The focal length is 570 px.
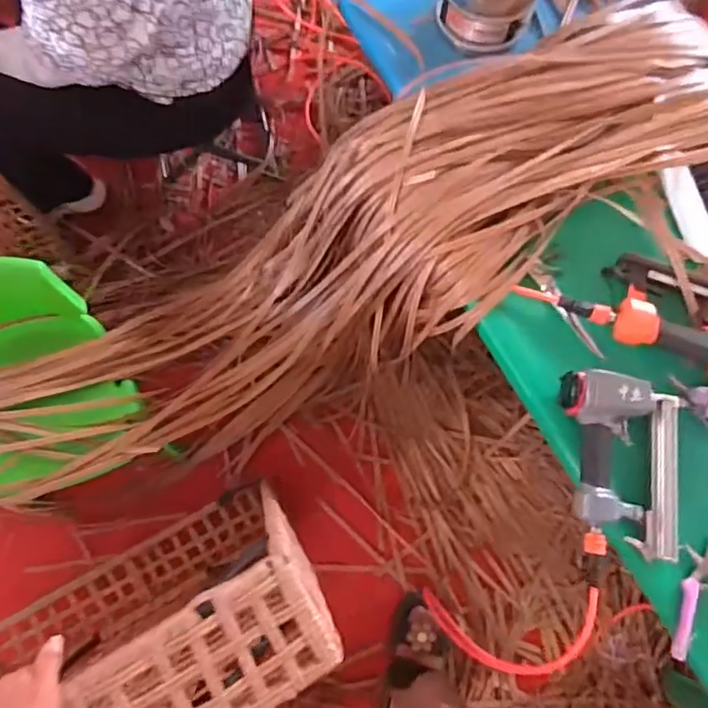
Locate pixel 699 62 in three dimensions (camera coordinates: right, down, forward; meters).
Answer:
(0.529, -0.448, 0.858)

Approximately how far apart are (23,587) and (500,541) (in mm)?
942

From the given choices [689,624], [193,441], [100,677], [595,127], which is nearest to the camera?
[100,677]

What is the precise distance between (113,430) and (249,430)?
0.282 metres

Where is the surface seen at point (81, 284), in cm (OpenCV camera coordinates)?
(-57.8, -14.9, 119.2)

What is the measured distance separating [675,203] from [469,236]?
314 mm

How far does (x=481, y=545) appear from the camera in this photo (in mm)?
1170

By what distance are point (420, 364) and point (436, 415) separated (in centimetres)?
11.2

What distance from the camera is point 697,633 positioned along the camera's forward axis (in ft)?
2.356

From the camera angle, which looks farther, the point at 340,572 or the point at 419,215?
the point at 340,572

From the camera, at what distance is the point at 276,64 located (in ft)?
4.499

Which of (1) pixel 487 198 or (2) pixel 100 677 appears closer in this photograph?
(2) pixel 100 677

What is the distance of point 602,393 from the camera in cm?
73.0

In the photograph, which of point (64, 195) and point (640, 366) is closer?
point (640, 366)

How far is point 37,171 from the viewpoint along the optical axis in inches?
42.89

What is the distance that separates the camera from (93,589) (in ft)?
3.478

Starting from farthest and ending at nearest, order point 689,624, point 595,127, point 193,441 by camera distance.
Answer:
point 193,441, point 595,127, point 689,624

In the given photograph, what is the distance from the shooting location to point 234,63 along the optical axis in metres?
0.948

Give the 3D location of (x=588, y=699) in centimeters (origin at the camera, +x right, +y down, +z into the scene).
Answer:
(44.6, 65.6, 109.5)

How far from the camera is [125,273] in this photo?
116.8cm

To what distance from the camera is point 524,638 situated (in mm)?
1138

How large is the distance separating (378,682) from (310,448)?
46.6 cm

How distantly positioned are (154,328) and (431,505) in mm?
651
